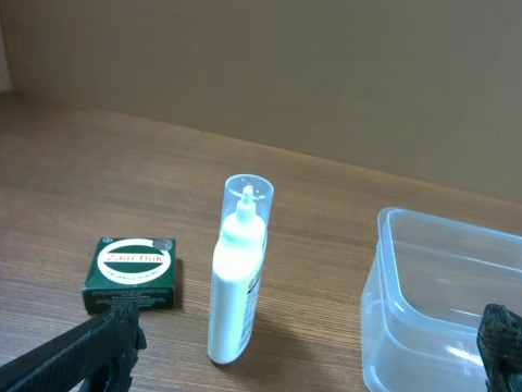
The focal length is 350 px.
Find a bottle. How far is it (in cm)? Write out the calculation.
Location: (239, 249)
Opposite edges: (212, 265), (260, 273)
Size in the image = √((260 - 212)² + (273 - 265)²) = 49 px
Real size ≈ 2.9 cm
Distance = focal length × real size / size in the image = 350 × 2.9 / 49 = 20.7 cm
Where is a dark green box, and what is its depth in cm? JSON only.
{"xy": [131, 277], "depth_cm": 27.6}
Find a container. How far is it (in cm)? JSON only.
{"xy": [452, 267], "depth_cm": 32.9}
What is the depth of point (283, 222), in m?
0.426
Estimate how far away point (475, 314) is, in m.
0.357
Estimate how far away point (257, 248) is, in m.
0.217
